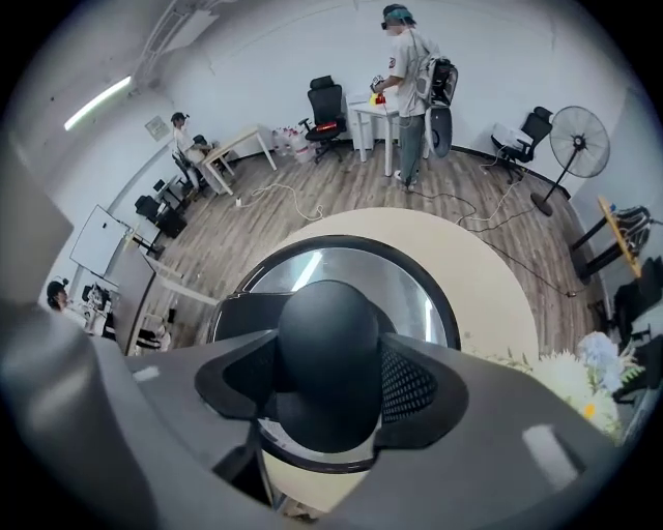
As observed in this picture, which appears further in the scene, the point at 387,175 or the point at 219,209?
the point at 219,209

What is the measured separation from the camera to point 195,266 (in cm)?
179.9

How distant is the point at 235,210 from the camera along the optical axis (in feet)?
7.137

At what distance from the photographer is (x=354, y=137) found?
205.2 centimetres

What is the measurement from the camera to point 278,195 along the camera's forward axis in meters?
2.090

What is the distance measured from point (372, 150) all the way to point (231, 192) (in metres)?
2.532

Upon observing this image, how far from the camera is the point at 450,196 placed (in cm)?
141.0

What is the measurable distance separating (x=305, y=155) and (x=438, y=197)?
2105mm

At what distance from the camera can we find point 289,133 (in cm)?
213.5

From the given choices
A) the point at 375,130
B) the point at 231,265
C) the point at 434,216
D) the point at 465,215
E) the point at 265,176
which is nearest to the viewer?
the point at 434,216

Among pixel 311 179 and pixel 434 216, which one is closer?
pixel 434 216

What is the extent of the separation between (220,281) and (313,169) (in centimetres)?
202.8

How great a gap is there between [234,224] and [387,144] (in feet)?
7.197

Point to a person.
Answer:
(408, 78)

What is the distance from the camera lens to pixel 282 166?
8.307 ft

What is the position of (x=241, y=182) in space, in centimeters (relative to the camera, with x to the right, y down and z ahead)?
(-170.7, -148.5, 263.0)

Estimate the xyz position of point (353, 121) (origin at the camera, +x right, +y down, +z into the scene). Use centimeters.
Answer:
(36.5, -210.1, 191.8)

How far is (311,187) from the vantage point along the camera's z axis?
1.982 meters
